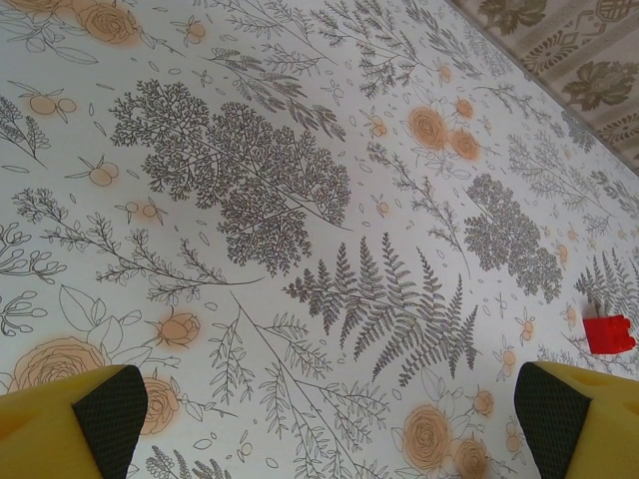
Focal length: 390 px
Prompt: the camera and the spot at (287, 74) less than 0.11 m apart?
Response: no

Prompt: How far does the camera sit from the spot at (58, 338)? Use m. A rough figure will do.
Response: 0.18 m

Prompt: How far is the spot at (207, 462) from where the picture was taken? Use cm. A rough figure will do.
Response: 20 cm

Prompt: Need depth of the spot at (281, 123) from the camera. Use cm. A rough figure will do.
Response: 27 cm

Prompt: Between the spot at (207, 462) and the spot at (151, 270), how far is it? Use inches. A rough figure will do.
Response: 4 in

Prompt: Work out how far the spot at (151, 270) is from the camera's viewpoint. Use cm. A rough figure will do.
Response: 21 cm

